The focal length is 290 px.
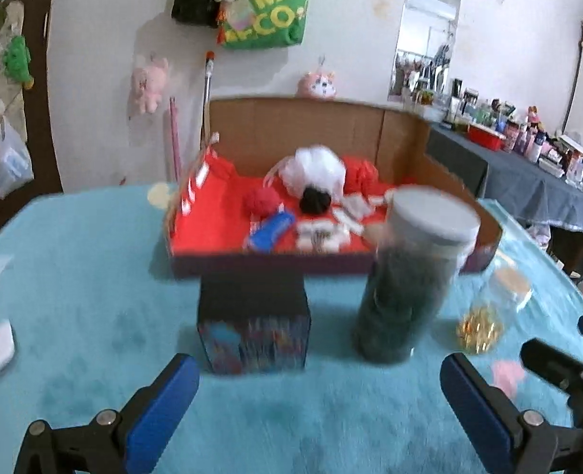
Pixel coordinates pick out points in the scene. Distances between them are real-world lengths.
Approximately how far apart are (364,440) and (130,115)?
5.000 feet

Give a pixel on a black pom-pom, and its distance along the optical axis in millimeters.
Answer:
(315, 201), 372 millimeters

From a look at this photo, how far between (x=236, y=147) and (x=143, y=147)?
1.094 m

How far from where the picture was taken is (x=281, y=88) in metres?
1.207

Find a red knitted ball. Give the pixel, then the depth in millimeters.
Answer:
(261,201), 360 millimeters

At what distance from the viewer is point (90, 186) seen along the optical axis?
135.4 centimetres

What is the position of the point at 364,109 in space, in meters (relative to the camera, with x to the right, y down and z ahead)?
(0.114, -0.214, 0.441)

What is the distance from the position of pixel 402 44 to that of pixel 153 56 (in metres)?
1.128

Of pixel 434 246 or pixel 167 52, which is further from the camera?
pixel 167 52

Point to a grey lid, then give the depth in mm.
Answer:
(436, 215), 154 mm

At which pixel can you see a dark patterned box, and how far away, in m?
(253, 328), 0.164 m

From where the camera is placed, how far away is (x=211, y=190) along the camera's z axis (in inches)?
15.10

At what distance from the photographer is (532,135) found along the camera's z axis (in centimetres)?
100.0

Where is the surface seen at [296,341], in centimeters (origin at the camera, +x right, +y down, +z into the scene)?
(0.2, 6.6, 17.8)

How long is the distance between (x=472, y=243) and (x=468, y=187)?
0.832 meters

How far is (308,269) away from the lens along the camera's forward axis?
27.8 cm

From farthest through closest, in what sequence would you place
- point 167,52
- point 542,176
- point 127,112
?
point 127,112
point 167,52
point 542,176

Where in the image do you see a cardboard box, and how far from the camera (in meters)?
(299,119), 0.446 meters

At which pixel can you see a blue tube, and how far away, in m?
[272,232], 0.322 m

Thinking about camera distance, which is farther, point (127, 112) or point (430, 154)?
point (127, 112)

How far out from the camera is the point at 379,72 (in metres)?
1.173

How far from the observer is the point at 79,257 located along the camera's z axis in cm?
30.0

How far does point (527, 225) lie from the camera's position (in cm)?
107.5
